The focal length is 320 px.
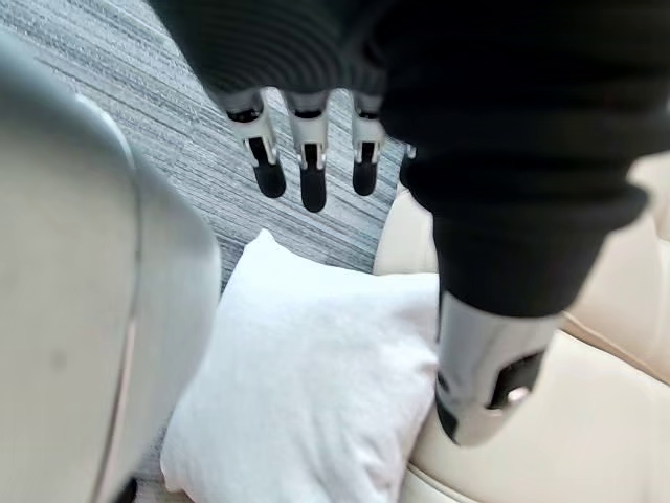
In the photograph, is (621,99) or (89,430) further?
(89,430)

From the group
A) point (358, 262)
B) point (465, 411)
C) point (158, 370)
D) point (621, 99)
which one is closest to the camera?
point (621, 99)

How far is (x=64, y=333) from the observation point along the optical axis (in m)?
0.100

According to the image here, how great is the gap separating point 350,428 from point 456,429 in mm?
227

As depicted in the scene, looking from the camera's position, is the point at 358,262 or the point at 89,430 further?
the point at 358,262

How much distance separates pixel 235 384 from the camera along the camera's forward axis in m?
0.372

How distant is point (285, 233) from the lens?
58.7 cm

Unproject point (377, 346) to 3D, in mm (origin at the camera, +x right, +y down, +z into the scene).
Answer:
(32, 85, 308)

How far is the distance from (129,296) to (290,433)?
25.0 cm

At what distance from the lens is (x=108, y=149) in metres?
0.115

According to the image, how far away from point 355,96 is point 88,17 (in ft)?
1.899

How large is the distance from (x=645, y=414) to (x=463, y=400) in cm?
47.5

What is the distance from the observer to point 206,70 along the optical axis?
2.99 inches

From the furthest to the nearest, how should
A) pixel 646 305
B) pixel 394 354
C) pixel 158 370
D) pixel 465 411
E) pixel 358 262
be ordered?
pixel 358 262 → pixel 646 305 → pixel 394 354 → pixel 158 370 → pixel 465 411

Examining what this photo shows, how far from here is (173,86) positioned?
51.0cm

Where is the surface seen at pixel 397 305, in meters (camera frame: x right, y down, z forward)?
(0.052, 0.046, 0.313)

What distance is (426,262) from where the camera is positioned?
45.0 cm

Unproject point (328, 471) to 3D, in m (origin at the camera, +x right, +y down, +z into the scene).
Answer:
(-0.016, 0.194, 0.290)

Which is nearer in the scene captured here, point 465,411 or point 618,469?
point 465,411

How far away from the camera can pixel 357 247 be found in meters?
0.661

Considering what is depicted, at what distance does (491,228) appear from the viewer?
2.14 inches

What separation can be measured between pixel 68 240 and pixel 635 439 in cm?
54.7

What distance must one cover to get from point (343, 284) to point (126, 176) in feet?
0.777
